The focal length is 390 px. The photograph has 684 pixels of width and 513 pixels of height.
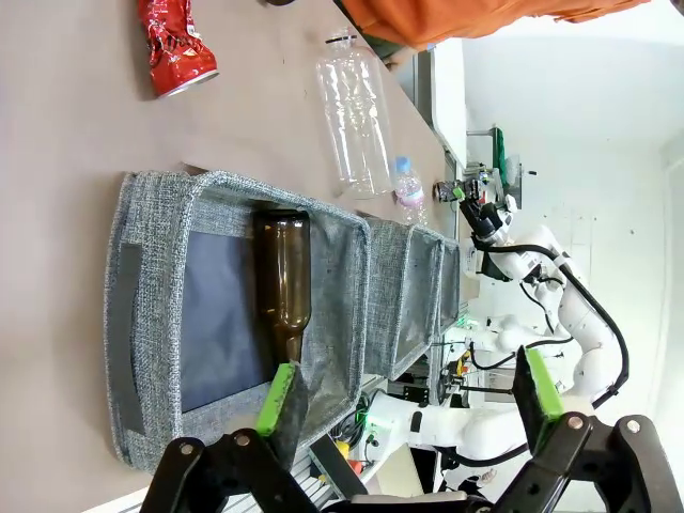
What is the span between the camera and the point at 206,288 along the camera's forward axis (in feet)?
1.073

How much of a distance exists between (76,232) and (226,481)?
0.675 feet

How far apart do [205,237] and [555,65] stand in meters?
3.017

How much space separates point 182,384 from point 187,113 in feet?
0.752

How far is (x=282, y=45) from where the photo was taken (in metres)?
0.400

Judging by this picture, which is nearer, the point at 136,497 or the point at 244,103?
the point at 136,497

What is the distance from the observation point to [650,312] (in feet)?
8.586

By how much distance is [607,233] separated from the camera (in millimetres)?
2841

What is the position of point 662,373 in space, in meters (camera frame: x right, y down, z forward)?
(2.827, 0.984, 2.478)

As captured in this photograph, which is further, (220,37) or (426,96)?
(426,96)

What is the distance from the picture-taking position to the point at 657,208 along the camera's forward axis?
262.4cm

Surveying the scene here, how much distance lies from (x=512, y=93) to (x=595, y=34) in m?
0.935

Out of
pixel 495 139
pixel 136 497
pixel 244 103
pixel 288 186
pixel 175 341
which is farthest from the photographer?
pixel 495 139

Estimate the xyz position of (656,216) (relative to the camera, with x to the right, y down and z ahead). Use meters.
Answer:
(2.811, -0.409, 2.633)

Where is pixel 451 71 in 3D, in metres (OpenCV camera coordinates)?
(0.423, -0.739, 1.335)

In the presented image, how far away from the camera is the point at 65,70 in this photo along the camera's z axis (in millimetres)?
187

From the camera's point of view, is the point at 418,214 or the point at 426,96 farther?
the point at 426,96

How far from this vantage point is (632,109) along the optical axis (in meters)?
2.360

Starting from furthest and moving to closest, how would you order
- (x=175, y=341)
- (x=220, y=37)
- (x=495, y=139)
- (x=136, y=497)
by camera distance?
(x=495, y=139) > (x=220, y=37) > (x=136, y=497) > (x=175, y=341)

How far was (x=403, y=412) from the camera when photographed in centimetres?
97.4

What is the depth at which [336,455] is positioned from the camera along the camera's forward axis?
65.7 cm

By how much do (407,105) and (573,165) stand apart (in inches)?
115.57

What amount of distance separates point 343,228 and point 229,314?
0.168 meters
